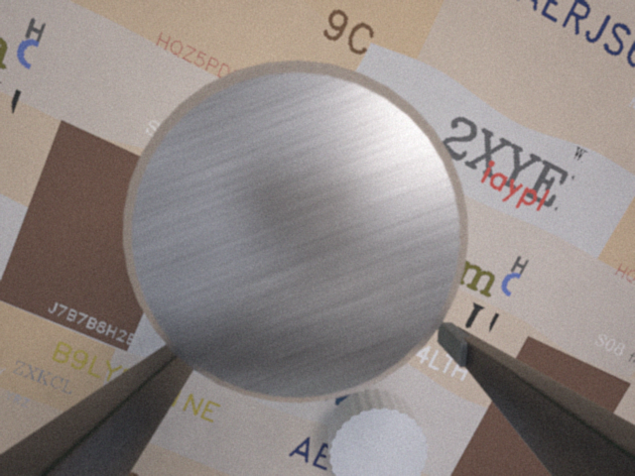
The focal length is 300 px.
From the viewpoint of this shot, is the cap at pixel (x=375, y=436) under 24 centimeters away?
yes

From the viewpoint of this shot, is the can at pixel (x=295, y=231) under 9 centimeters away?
yes

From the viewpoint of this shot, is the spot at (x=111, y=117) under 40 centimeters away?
yes

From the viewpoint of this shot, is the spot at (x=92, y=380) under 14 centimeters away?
no

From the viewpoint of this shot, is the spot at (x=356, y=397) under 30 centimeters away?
yes

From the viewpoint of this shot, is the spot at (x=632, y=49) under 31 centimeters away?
yes

